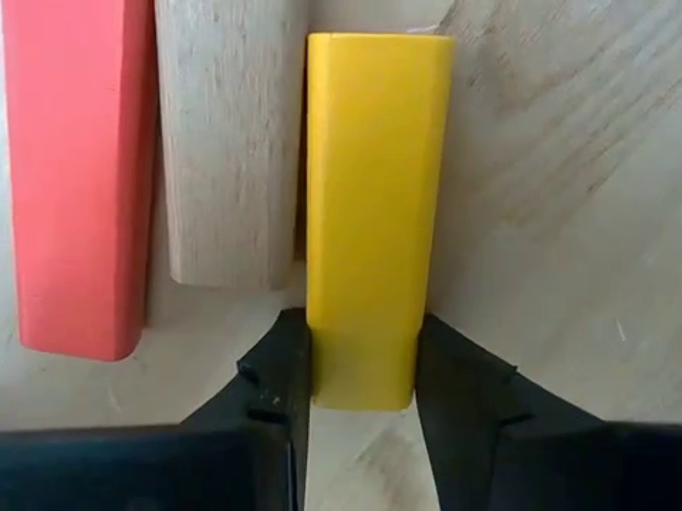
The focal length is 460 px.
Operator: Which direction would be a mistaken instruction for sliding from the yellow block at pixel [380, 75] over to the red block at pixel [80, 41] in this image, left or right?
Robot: right
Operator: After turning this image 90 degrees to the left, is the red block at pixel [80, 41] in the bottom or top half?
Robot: bottom
